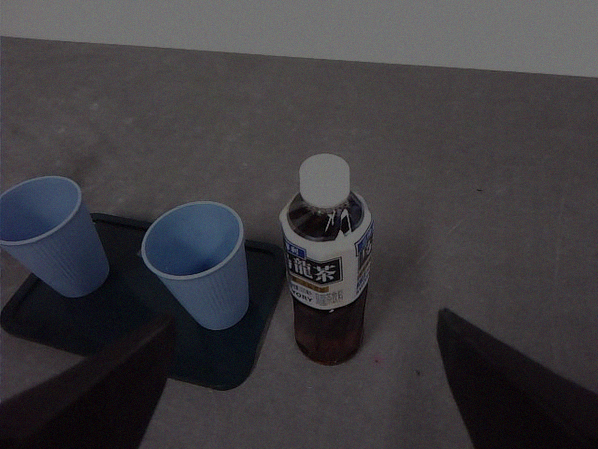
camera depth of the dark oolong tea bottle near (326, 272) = 27.4 cm
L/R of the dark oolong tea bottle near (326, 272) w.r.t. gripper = Right
